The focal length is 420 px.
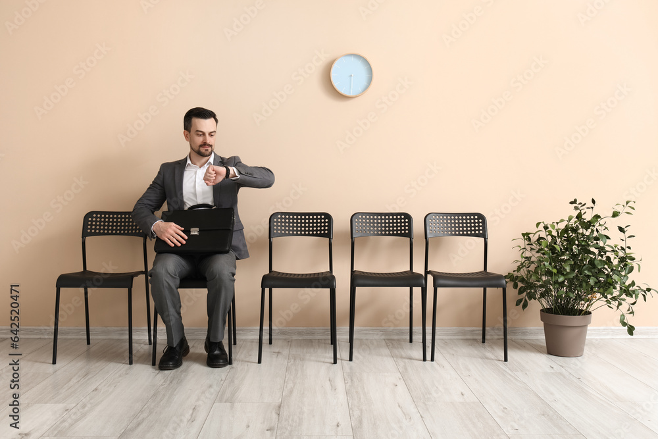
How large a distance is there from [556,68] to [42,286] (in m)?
3.90

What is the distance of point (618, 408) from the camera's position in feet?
6.07

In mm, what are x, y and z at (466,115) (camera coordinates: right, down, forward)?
(965, -728, 2957)

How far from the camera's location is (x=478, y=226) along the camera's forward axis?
2867mm

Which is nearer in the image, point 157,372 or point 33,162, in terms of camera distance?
point 157,372

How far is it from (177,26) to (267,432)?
8.53ft

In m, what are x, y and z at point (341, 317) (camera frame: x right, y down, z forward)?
(0.09, 0.69, 2.98)

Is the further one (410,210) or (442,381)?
(410,210)

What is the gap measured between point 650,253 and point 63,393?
3715 millimetres

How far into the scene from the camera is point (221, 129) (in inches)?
114

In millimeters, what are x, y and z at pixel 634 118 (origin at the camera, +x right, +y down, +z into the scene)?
(2152, -714, 2975)

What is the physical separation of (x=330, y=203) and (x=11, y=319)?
236 centimetres

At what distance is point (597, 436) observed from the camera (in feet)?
5.26

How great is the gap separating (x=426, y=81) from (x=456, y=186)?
76cm

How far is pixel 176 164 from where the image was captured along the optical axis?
2627mm

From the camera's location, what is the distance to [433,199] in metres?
2.98

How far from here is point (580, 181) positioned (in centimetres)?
299

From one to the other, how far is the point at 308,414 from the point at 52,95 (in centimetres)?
270

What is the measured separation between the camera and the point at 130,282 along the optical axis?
8.07 ft

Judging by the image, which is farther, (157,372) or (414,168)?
(414,168)

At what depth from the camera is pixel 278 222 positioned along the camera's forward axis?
280 centimetres
